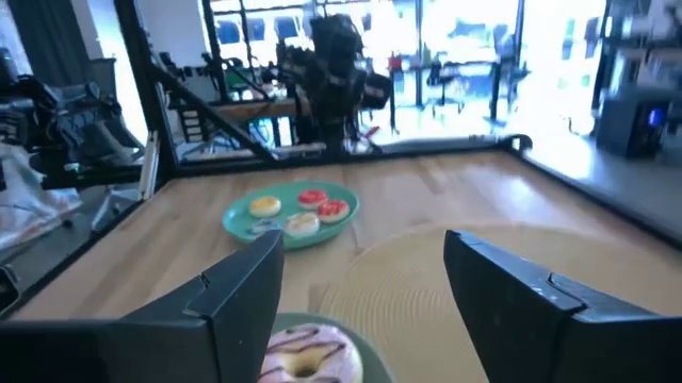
if the hand moves 65 cm straight ahead, does it still fall short of the red-orange donut near (335, 209)
Yes or no? No.
Am I to the right of the cream donut near (302, 225), meaning I should slide left? Yes or no? Yes.
Where does the red-orange donut near (335, 209) sit, left or right, with respect to the gripper? Left.
If we only count the gripper's forward direction, how far is the cream donut near (302, 225) from the fingertips? (Unit: cm) 32 cm.
